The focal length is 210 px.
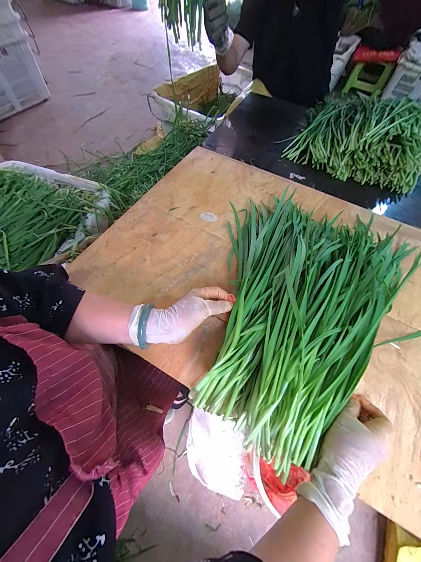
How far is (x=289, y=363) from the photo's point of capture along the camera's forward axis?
271 millimetres

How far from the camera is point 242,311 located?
32.9 centimetres

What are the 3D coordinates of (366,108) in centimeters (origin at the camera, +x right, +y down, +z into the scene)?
(51.1, -56.9, 69.3)

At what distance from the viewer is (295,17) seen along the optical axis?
0.885 metres

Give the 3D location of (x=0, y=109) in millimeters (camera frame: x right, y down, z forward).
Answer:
(-1395, -1138, 1364)

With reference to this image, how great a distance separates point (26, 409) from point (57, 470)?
0.188 ft

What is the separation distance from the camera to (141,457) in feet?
1.182

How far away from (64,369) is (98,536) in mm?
142

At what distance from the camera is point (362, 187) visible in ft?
2.192

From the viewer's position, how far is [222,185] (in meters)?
0.592

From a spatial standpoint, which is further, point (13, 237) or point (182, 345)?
point (13, 237)

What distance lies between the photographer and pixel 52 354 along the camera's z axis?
21.4 centimetres

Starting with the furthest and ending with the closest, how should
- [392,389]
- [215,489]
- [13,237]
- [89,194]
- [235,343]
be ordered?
1. [89,194]
2. [215,489]
3. [13,237]
4. [392,389]
5. [235,343]

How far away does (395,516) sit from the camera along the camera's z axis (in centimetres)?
29.3

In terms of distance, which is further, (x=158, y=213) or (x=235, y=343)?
(x=158, y=213)

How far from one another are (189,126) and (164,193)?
2.375ft

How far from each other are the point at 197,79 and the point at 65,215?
1362 mm

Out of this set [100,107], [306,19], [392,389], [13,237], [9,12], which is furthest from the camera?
[100,107]

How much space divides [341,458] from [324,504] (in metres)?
0.053

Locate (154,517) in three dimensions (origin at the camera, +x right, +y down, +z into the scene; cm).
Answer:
(-17.2, 71.7, 64.5)

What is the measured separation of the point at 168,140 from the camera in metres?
1.080

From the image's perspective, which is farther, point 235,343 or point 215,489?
point 215,489

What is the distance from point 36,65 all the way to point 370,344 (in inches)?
91.35
